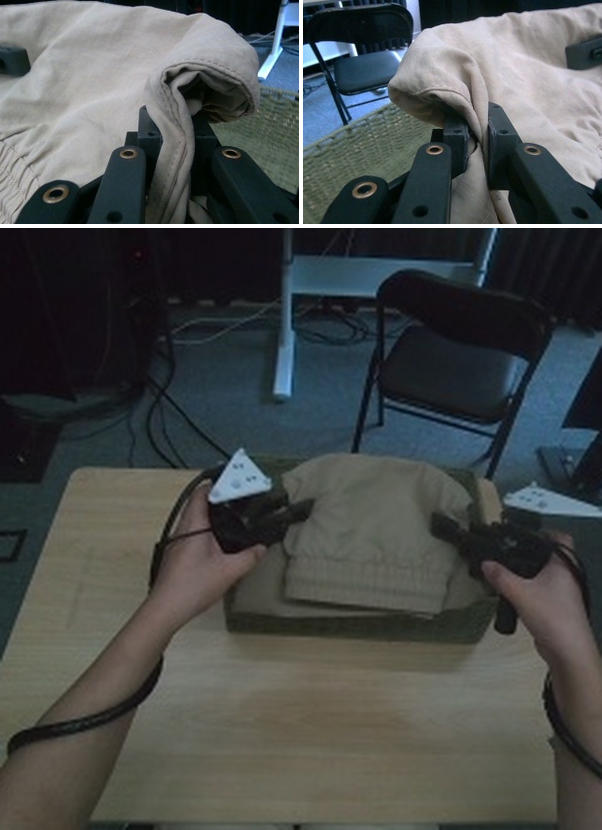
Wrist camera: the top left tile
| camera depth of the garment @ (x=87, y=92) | 16.6 centimeters |
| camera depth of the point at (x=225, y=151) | 7.4 centimeters |
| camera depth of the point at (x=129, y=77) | 16.1 centimeters |
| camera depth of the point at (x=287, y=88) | 138.3 centimeters |
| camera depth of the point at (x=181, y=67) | 7.9 centimeters |
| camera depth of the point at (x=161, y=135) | 8.1 centimeters |
